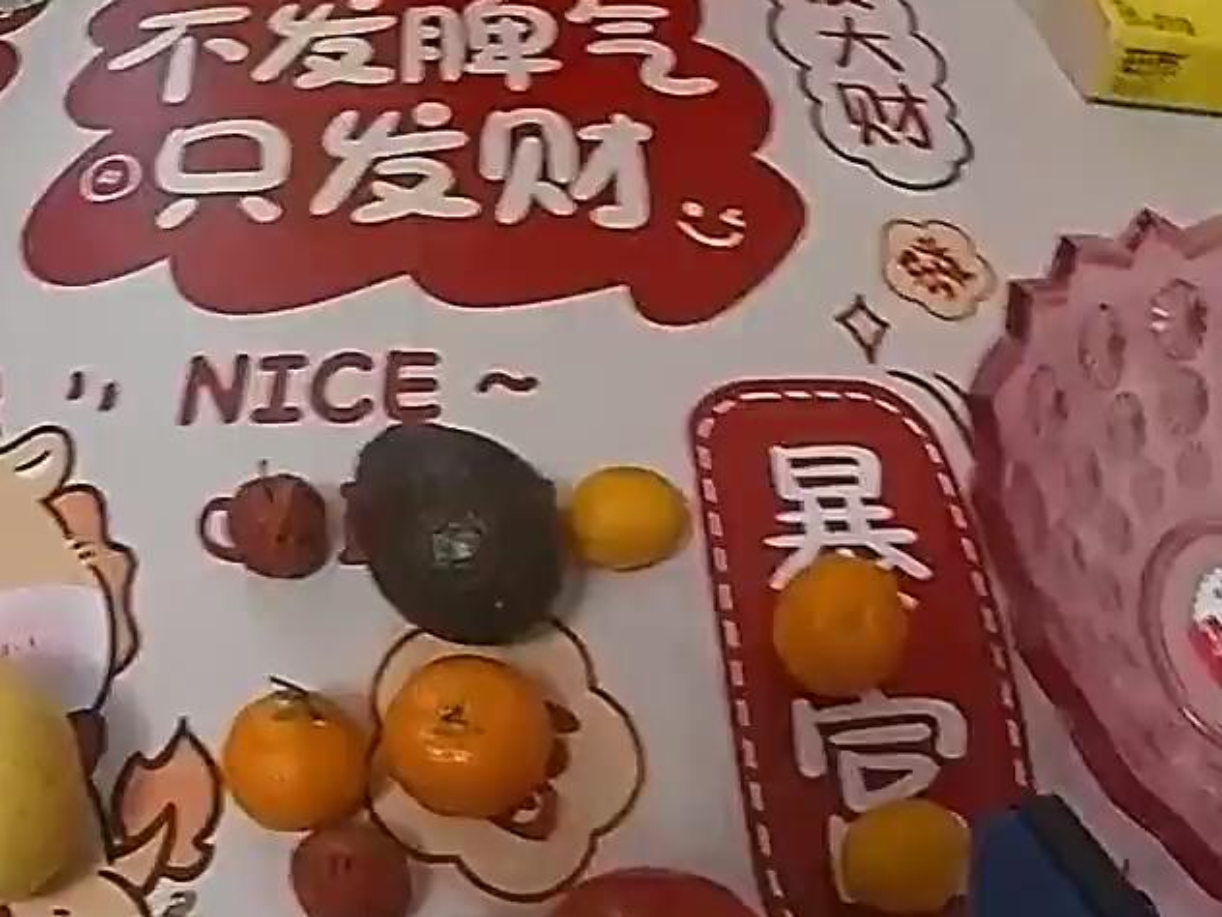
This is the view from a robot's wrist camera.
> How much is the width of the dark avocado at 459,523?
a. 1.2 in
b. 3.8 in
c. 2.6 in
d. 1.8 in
c
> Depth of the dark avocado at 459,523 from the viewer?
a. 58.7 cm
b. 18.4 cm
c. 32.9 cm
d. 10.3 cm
c
